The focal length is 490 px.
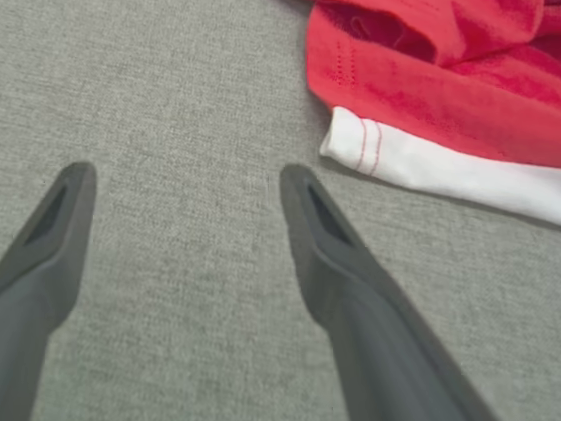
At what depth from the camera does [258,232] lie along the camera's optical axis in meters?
0.150

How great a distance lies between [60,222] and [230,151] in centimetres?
8.7

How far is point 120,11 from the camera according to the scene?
0.191 m

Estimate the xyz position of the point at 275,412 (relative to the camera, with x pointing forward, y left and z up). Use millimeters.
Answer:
(126, 2, -48)

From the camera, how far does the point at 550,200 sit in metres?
0.184

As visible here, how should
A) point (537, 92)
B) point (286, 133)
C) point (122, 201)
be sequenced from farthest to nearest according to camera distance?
point (537, 92) > point (286, 133) > point (122, 201)

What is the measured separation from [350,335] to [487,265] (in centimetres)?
10.8

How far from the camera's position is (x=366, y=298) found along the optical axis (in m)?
0.077

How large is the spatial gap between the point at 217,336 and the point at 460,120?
0.117m

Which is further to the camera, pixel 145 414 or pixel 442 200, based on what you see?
pixel 442 200

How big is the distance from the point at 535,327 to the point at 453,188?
0.157ft

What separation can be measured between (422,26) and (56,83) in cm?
14.2

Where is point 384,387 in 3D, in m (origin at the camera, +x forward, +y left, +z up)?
(0.068, -0.013, -0.022)

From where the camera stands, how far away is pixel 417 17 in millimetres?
198

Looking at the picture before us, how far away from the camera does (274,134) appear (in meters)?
0.174

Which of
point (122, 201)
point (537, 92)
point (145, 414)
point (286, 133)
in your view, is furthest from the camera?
point (537, 92)

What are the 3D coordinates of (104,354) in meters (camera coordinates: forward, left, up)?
(0.119, 0.042, -0.035)

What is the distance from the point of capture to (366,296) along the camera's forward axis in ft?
0.252

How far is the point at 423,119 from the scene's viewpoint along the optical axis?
186 millimetres

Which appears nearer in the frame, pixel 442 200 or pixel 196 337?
pixel 196 337

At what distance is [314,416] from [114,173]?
0.281 ft

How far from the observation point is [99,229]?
13.5cm

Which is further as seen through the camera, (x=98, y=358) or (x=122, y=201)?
(x=122, y=201)
